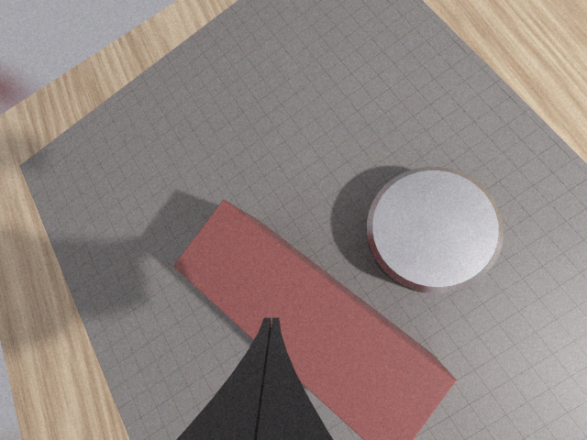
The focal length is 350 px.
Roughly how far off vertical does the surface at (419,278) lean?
90°
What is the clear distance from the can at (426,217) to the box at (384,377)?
1.0 inches
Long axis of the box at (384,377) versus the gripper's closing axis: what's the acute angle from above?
38°
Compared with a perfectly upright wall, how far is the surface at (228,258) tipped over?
90°
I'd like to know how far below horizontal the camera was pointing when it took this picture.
73°
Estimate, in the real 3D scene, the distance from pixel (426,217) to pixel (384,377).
4.1 inches
